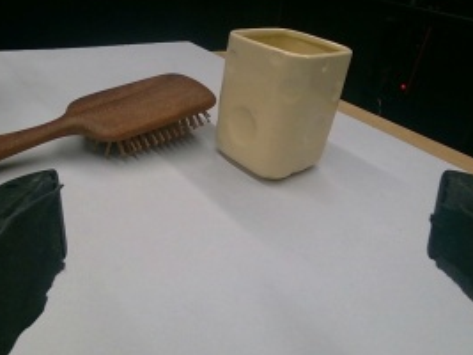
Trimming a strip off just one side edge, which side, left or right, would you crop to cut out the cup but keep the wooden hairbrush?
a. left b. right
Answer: b
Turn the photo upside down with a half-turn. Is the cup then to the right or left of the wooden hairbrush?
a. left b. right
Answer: a
